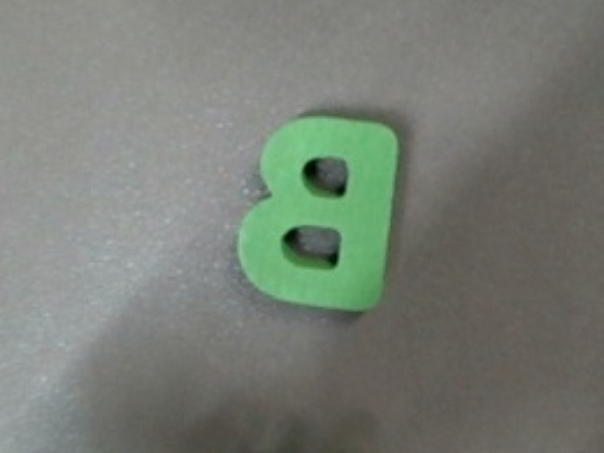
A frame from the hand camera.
depth of the surface at (47, 235) ... 16.2 centimetres
the surface at (535, 382) z-depth ... 15.4 centimetres
the surface at (298, 61) camera range ... 15.3 centimetres
distance camera to the surface at (335, 163) ... 15.2 centimetres
the surface at (598, 70) z-depth ... 14.6 centimetres
